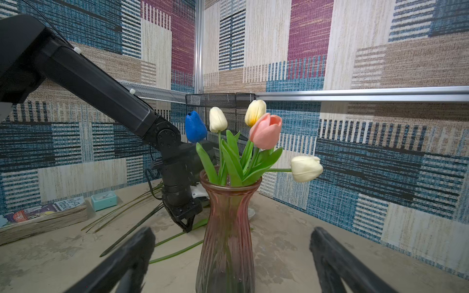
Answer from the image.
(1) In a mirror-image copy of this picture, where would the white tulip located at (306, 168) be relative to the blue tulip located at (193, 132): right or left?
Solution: Left
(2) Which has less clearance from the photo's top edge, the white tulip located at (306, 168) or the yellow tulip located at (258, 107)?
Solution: The yellow tulip
